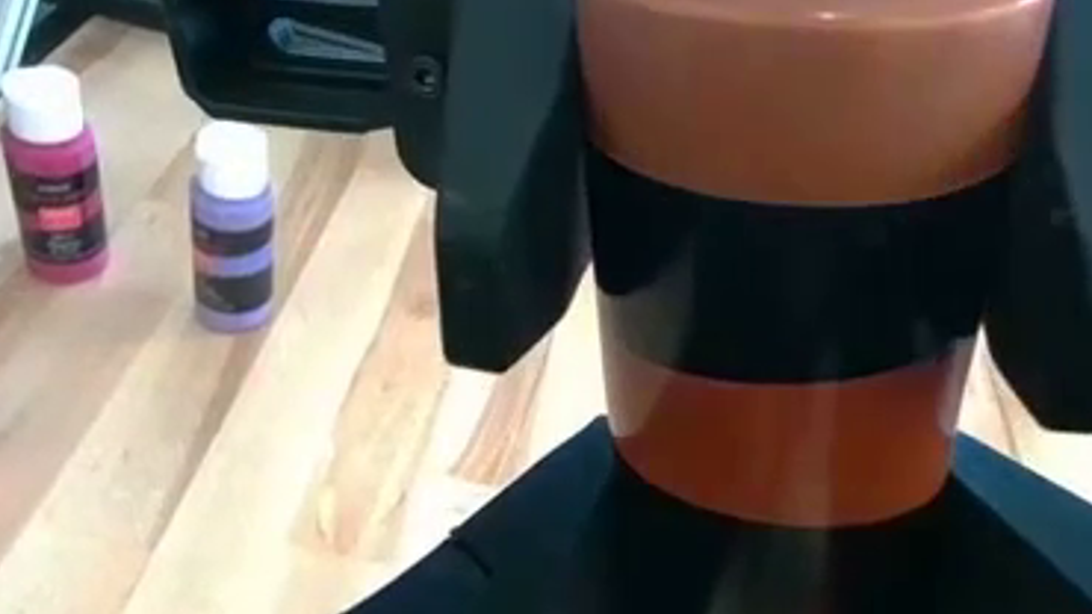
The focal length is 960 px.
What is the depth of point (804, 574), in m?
0.08
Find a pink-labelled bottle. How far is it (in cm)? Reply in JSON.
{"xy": [51, 149], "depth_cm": 39.5}
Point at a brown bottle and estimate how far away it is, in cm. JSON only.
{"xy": [810, 22], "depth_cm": 6.0}
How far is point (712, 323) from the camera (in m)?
0.07
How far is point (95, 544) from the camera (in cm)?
35.8
